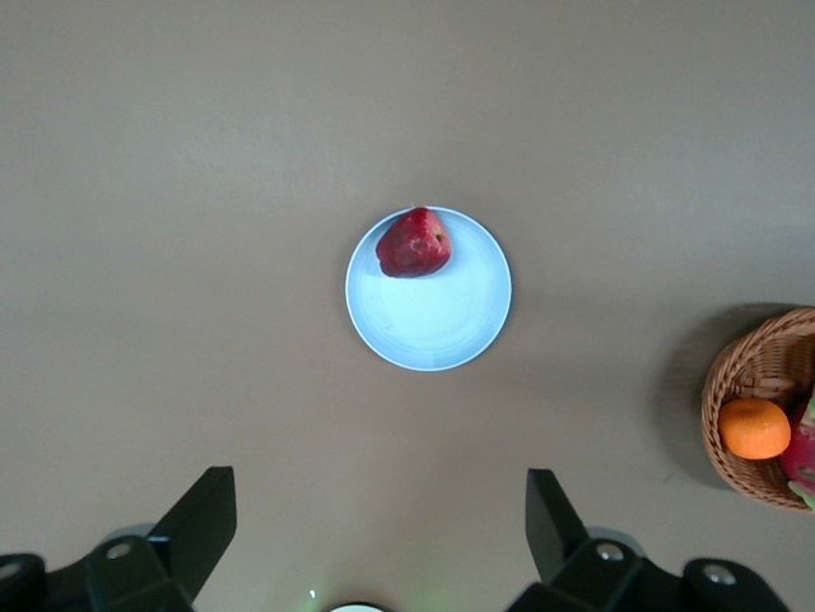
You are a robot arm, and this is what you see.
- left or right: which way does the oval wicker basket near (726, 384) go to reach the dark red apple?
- Left.
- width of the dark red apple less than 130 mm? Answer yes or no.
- Yes.
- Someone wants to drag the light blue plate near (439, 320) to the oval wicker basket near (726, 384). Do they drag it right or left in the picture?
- Right.
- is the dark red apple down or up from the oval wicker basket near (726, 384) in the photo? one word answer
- Up.
